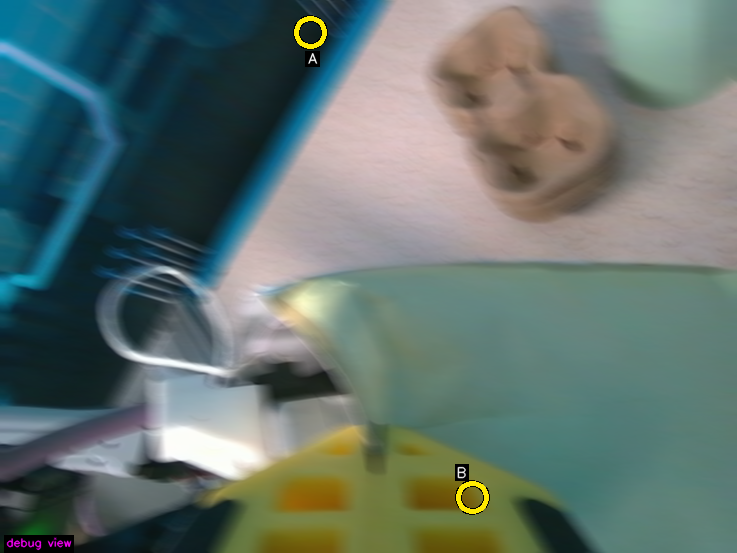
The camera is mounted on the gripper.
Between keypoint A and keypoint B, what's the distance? Roughly 78.6 cm in a straight line.
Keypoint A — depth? Its depth is about 71.7 cm.
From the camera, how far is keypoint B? Somewhere near 6.8 cm.
